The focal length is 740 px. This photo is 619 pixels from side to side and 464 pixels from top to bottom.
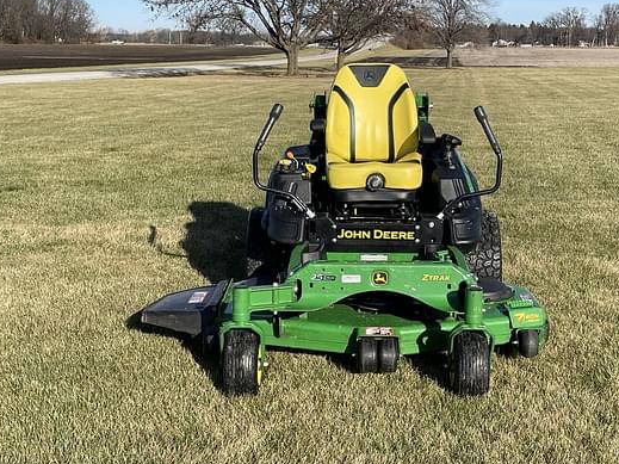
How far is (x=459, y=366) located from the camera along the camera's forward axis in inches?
137

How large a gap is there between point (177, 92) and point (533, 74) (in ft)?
74.9

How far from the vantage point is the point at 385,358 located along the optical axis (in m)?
3.67

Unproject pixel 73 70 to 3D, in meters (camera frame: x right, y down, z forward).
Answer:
(-12.96, -8.84, 40.71)

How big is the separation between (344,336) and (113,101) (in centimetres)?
1945

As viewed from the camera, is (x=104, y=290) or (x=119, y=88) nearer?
(x=104, y=290)

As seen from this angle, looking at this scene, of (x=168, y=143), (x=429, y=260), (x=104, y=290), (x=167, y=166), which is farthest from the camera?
(x=168, y=143)

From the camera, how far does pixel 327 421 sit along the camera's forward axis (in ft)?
11.0

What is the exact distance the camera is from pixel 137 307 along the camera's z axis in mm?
4886

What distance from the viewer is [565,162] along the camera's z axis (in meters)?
10.8

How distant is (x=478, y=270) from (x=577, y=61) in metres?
61.7

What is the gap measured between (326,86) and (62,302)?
25.6m

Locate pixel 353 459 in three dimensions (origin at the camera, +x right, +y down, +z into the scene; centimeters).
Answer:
(18, 94, 306)

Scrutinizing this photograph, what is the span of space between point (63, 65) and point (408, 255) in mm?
47593

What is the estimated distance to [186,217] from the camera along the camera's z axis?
295 inches

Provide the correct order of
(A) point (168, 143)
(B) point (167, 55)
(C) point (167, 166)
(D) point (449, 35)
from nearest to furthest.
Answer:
(C) point (167, 166) → (A) point (168, 143) → (D) point (449, 35) → (B) point (167, 55)

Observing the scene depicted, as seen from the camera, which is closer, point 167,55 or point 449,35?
point 449,35

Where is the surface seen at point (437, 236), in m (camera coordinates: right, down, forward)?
(0.73, 0.03, 4.19)

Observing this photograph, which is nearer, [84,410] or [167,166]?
[84,410]

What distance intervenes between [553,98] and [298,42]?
16392mm

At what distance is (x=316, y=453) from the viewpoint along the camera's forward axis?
311cm

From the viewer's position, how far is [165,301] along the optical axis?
14.3 ft

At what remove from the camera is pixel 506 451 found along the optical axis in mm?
3104
